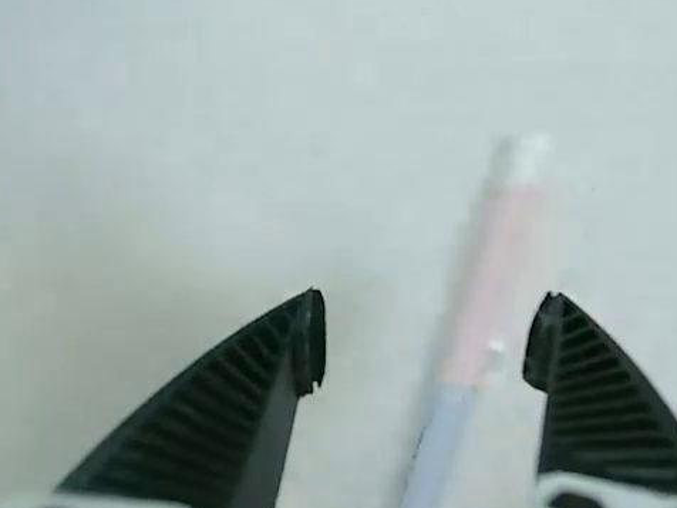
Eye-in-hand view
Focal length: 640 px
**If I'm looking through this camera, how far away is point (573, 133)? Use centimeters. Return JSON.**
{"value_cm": 20.3}

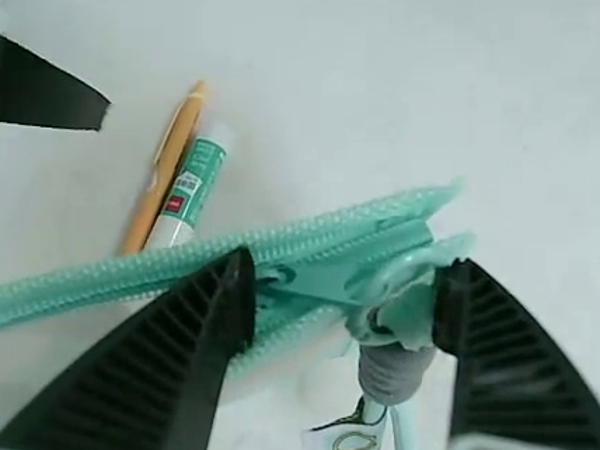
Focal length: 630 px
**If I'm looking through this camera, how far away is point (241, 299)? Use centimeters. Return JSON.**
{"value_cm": 13.3}

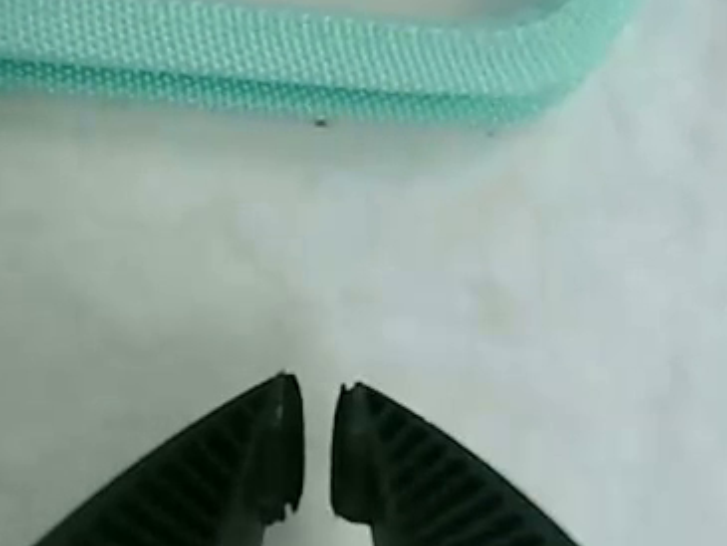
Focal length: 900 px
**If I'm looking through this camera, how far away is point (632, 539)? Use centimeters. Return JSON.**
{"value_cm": 16.7}

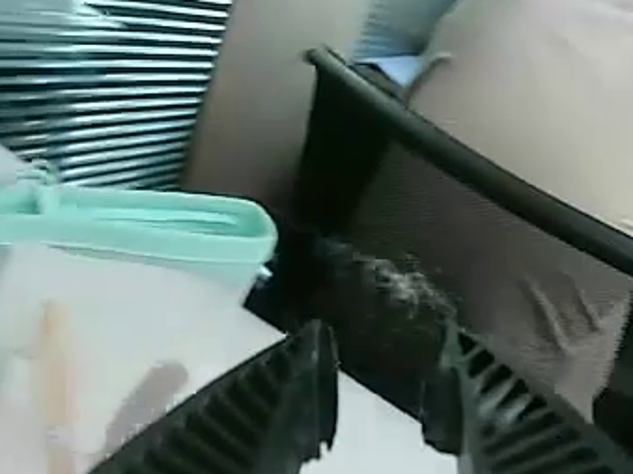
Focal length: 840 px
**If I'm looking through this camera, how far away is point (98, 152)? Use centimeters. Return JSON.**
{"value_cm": 124.0}

